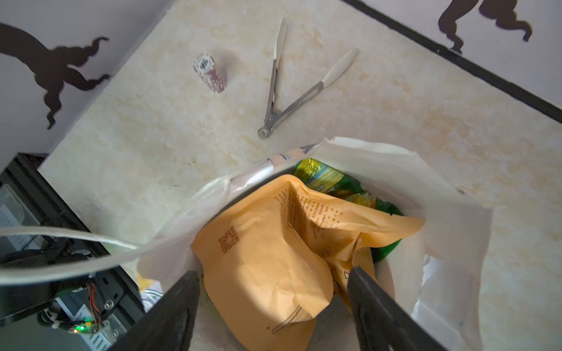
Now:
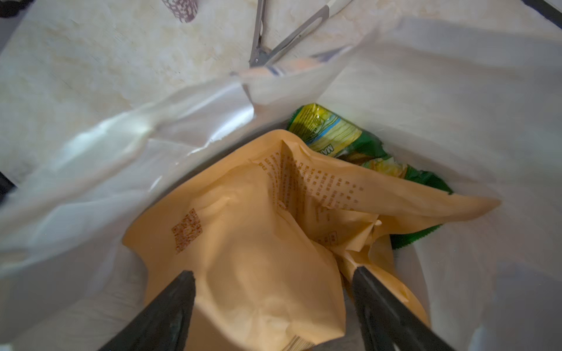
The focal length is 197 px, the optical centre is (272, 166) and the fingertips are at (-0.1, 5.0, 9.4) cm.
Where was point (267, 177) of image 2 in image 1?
[280, 205]
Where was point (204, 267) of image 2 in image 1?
[240, 261]
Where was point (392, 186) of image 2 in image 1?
[361, 211]
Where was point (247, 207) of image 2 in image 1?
[267, 224]
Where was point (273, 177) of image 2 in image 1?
[283, 205]
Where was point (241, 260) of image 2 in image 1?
[264, 256]
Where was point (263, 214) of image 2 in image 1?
[277, 229]
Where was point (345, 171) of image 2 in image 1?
[331, 202]
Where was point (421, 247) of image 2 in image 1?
[391, 259]
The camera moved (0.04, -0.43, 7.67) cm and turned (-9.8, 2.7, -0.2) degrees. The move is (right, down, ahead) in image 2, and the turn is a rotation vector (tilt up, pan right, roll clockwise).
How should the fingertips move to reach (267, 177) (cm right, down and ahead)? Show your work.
Match in image 1: (280, 205)
Lens distortion: small
With the camera's turn undone = (280, 205) rotated by (9.8, -2.7, 0.2) degrees = (271, 171)
Shift in y = 171 - 177 = -6 px, too small to triangulate
Estimated depth: about 12.5 cm
Right of the camera = (x - centre x) * depth / focal length = (267 - 272) * 12.5 / 197 = -0.3 cm
Down from the camera = (y - centre y) * depth / focal length = (177 - 166) * 12.5 / 197 = 0.7 cm
From the fingertips = (right, down, depth) - fingertips = (-0.3, 0.7, 12.5) - (-0.1, 5.0, 9.4) = (-0.2, -4.3, 3.1) cm
Between the fingers? no
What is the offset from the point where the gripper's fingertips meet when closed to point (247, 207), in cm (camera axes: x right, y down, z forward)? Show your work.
Match in image 1: (267, 224)
Lens distortion: small, but non-square pixels can throw off triangulation
Estimated depth: about 11.6 cm
Right of the camera: about -1.5 cm
Down from the camera: about 2.2 cm
From the fingertips = (right, down, depth) - fingertips = (-1.5, 2.2, 11.6) - (-0.1, 5.0, 9.4) = (-1.4, -2.8, 2.2) cm
Between the fingers? no
